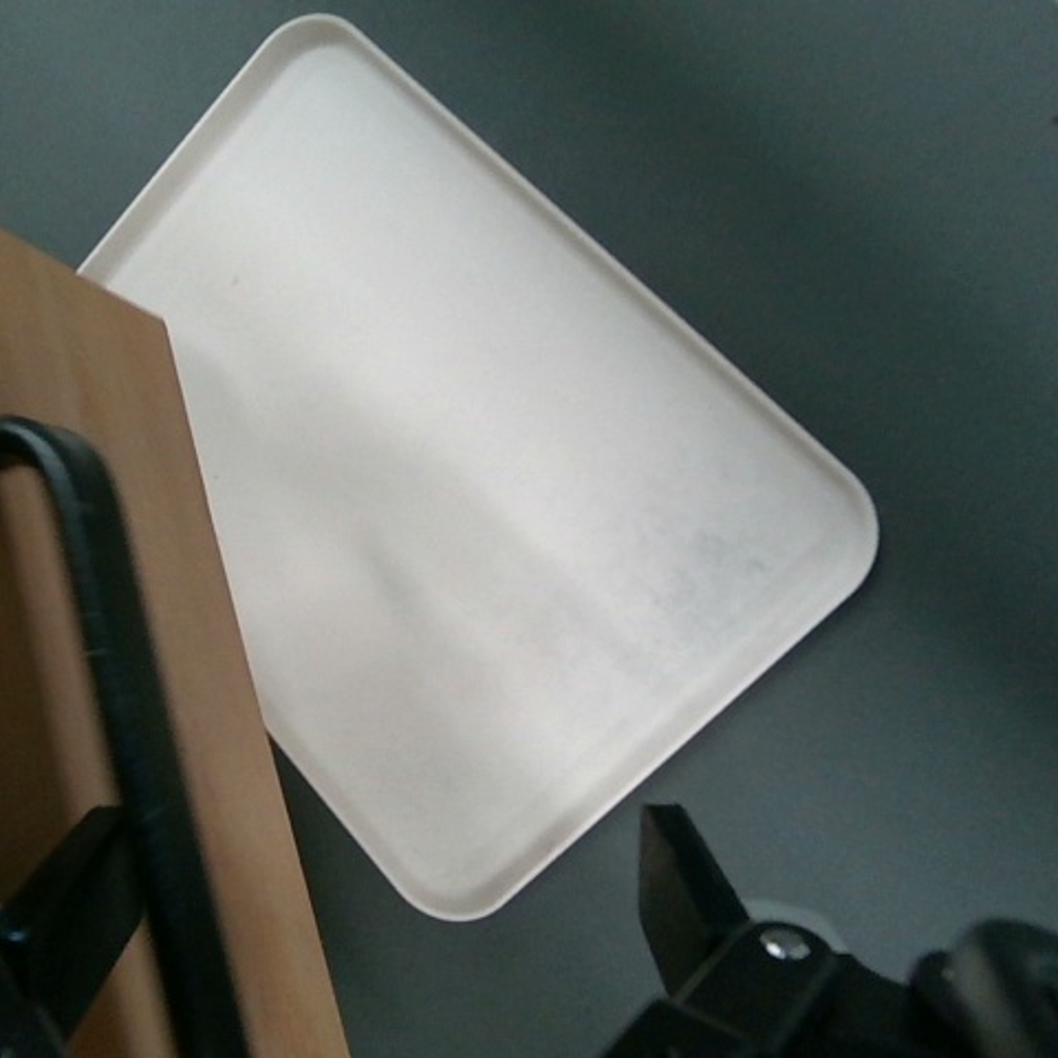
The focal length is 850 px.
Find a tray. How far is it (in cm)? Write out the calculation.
Location: (523, 534)
Edge pixels: (139, 197), (683, 741)
Span in pixels = √((683 - 139)² + (741 - 197)²) = 769 px
Physical span ≈ 38.3 cm
Distance = focal length · physical span / span in pixels = 850 · 38.3 / 769 = 42.3 cm
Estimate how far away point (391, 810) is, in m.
0.403
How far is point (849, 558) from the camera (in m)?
0.350
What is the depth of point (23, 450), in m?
0.156
